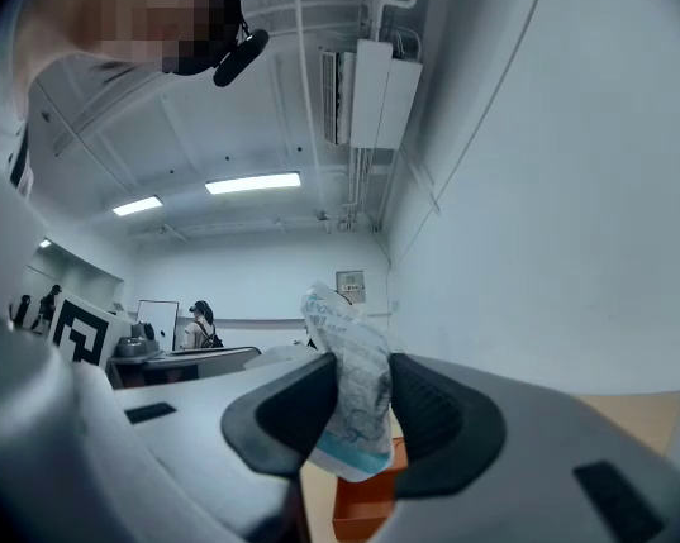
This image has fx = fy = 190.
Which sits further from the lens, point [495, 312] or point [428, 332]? Point [428, 332]
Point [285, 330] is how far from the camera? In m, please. 3.06 m
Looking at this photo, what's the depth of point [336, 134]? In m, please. 1.64 m
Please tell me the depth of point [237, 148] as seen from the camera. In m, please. 2.18 m
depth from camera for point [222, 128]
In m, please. 1.88 m
